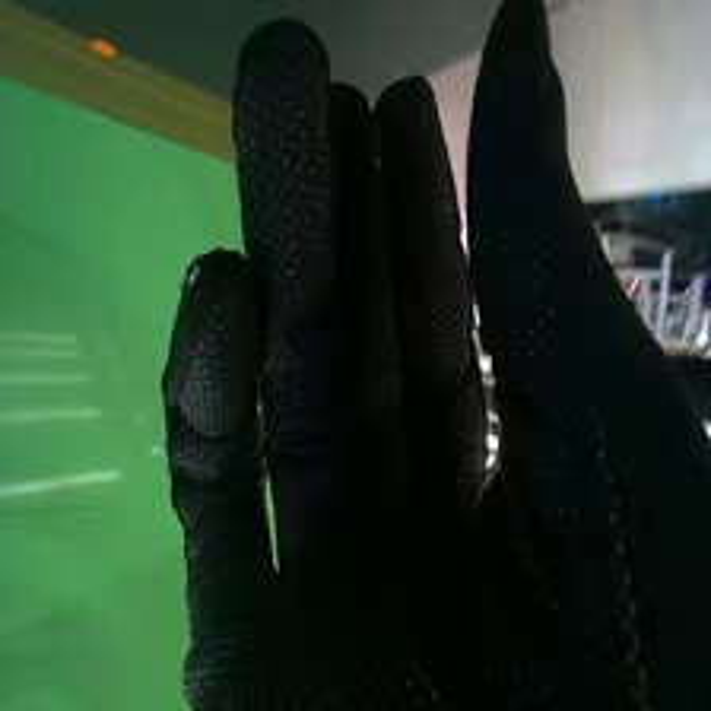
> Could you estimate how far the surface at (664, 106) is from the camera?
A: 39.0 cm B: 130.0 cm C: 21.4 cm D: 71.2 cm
C
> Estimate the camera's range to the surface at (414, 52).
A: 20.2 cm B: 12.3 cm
A
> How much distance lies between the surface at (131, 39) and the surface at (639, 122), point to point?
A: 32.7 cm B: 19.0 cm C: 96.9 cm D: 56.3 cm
A
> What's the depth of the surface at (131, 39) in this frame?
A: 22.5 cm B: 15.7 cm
A
